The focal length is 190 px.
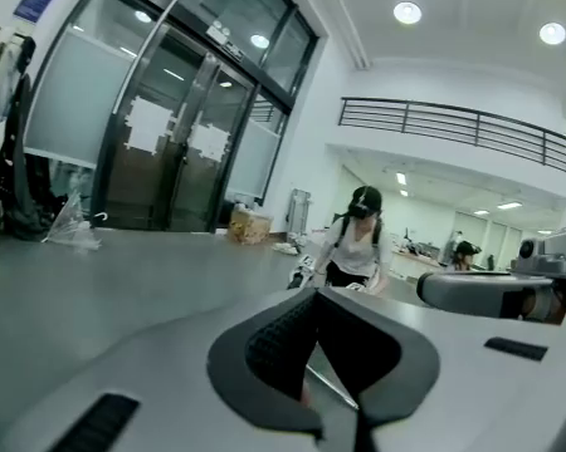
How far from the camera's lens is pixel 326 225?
5.490 m

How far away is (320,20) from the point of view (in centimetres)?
240.4

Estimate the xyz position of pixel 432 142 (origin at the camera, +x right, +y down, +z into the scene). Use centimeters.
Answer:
(289.1, -158.3, 279.4)

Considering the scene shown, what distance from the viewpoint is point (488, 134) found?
2081 mm

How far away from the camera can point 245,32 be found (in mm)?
2073

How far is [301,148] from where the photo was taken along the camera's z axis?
3543 mm

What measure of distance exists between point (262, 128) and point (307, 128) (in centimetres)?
95.9

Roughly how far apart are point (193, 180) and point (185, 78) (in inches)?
52.70

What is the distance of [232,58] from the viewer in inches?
80.81

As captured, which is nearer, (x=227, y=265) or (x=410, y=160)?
(x=227, y=265)

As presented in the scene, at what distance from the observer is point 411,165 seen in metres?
3.566

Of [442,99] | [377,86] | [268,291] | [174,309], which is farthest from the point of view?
[377,86]

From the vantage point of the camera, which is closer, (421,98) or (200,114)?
(200,114)

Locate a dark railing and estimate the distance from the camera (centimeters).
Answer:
(466, 126), 232.4 centimeters

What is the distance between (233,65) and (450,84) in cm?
438.7

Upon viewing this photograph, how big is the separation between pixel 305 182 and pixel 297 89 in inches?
77.29

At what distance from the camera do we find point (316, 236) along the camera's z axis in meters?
4.748

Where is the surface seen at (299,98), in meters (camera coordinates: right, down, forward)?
(0.264, -2.468, 3.190)
